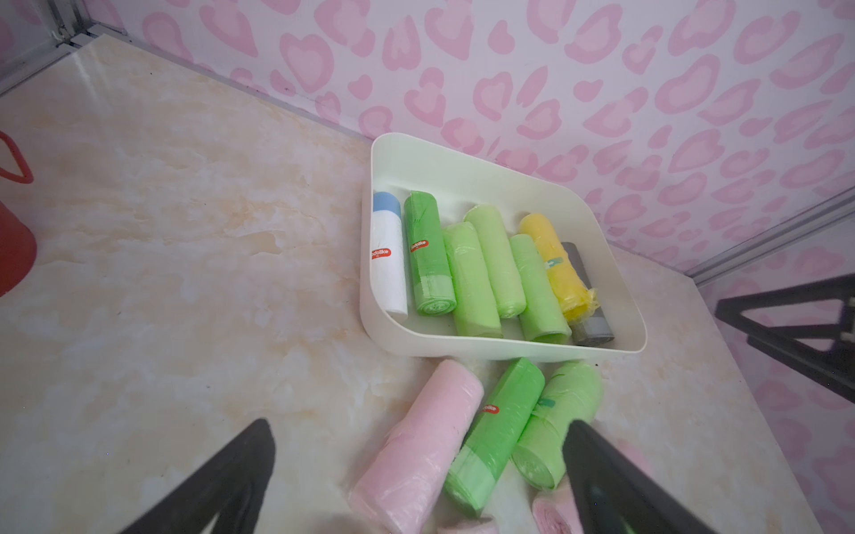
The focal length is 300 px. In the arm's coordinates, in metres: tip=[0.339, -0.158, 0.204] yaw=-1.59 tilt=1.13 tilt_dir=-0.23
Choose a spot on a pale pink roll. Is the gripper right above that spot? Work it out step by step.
Pale pink roll: at (396, 492)
Spot straight below the gripper: (321, 471)
Gap right in the picture ≈ 0.048 m
Gap up in the picture ≈ -0.013 m
Picture right, in the arm's axes = (cos(yaw), sin(yaw)) = (cos(-1.59), sin(-1.59)) = (-0.019, -1.000)
Picture up, in the arm's axes = (-sin(yaw), cos(yaw)) = (1.000, -0.019)
Move = gap right * picture right + gap up * picture up = 0.048 * (-0.019, -1.000) + (-0.013) * (1.000, -0.019) = (-0.014, -0.048) m
Goal = tip + move = (0.339, -0.158) + (-0.014, -0.048) = (0.325, -0.206) m
Length of the move = sqrt((-0.014)^2 + (-0.048)^2) = 0.050 m
Lined up (within 0.02 m)? 0.050 >= 0.02, so no
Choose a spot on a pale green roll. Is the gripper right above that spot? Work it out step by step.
Pale green roll: at (485, 217)
Spot straight below the gripper: (321, 471)
Gap right in the picture ≈ 0.161 m
Gap up in the picture ≈ 0.271 m
Picture right, in the arm's axes = (cos(yaw), sin(yaw)) = (cos(-1.59), sin(-1.59)) = (-0.019, -1.000)
Picture up, in the arm's axes = (-sin(yaw), cos(yaw)) = (1.000, -0.019)
Move = gap right * picture right + gap up * picture up = 0.161 * (-0.019, -1.000) + 0.271 * (1.000, -0.019) = (0.268, -0.166) m
Goal = tip + move = (0.339, -0.158) + (0.268, -0.166) = (0.607, -0.324) m
Length of the move = sqrt(0.268^2 + (-0.166)^2) = 0.315 m
Lined up (within 0.02 m)? 0.315 >= 0.02, so no
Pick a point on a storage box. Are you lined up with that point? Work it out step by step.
Storage box: at (411, 163)
Spot straight below the gripper: (321, 471)
Gap right in the picture ≈ 0.054 m
Gap up in the picture ≈ 0.332 m
Picture right, in the arm's axes = (cos(yaw), sin(yaw)) = (cos(-1.59), sin(-1.59)) = (-0.019, -1.000)
Picture up, in the arm's axes = (-sin(yaw), cos(yaw)) = (1.000, -0.019)
Move = gap right * picture right + gap up * picture up = 0.054 * (-0.019, -1.000) + 0.332 * (1.000, -0.019) = (0.331, -0.060) m
Goal = tip + move = (0.339, -0.158) + (0.331, -0.060) = (0.670, -0.218) m
Length of the move = sqrt(0.331^2 + (-0.060)^2) = 0.336 m
Lined up (within 0.02 m)? 0.336 >= 0.02, so no
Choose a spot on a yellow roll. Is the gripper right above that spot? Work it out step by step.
Yellow roll: at (577, 299)
Spot straight below the gripper: (321, 471)
Gap right in the picture ≈ 0.280 m
Gap up in the picture ≈ 0.174 m
Picture right, in the arm's axes = (cos(yaw), sin(yaw)) = (cos(-1.59), sin(-1.59)) = (-0.019, -1.000)
Picture up, in the arm's axes = (-sin(yaw), cos(yaw)) = (1.000, -0.019)
Move = gap right * picture right + gap up * picture up = 0.280 * (-0.019, -1.000) + 0.174 * (1.000, -0.019) = (0.169, -0.283) m
Goal = tip + move = (0.339, -0.158) + (0.169, -0.283) = (0.508, -0.441) m
Length of the move = sqrt(0.169^2 + (-0.283)^2) = 0.330 m
Lined up (within 0.02 m)? 0.330 >= 0.02, so no
